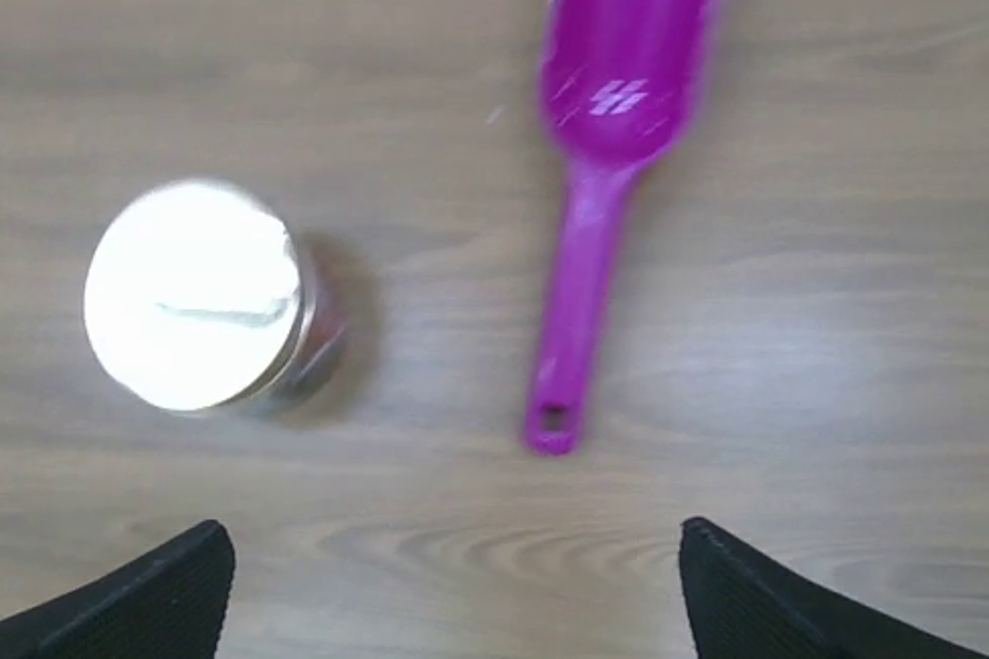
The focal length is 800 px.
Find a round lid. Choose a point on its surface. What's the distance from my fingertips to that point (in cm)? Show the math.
Where the fingertips would meet: at (450, 540), depth ≈ 14.9 cm
Round lid: at (191, 308), depth ≈ 28.4 cm
Forward = object depth − fingertip depth = 28.4 − 14.9 = 13.5 cm
Right of the fingertips ≈ -9.9 cm
Down from the fingertips ≈ -6.5 cm
Straight-line distance = √(forward² + right² + down²) = √(13.5² + (-9.9)² + (-6.5)²) = 18.0 cm
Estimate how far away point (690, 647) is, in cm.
32.9
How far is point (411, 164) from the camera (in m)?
0.34
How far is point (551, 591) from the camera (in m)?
0.34
